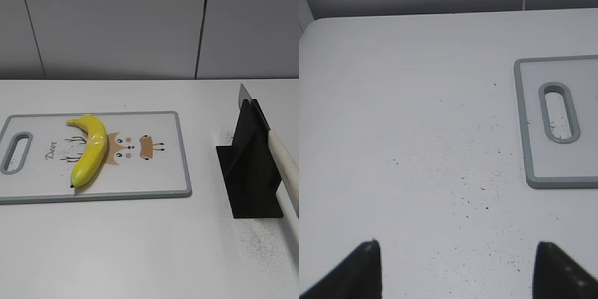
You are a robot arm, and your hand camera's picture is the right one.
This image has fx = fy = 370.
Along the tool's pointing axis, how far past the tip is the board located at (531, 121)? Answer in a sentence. Projected onto the approach axis, the distance from the fingertips to the board located at (531, 121) comes to 35.3 cm.
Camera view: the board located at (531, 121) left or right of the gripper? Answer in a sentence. To reach the board located at (531, 121), the hand has to go right.
